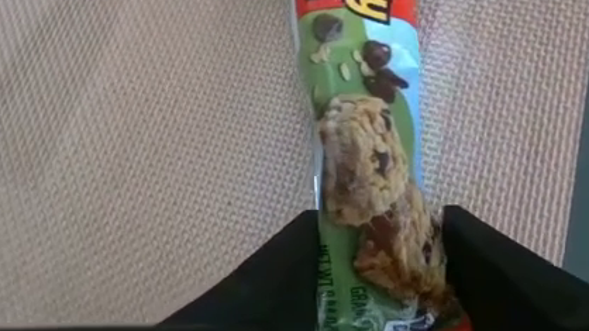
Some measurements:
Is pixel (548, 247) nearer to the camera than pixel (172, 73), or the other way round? pixel (548, 247)
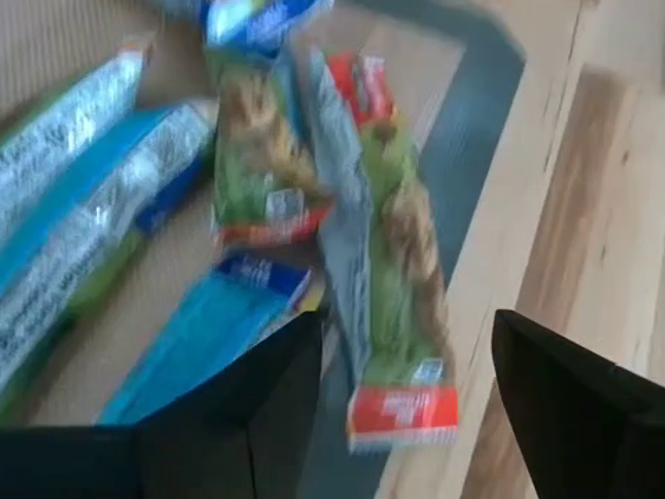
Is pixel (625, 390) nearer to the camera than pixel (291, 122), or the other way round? pixel (625, 390)
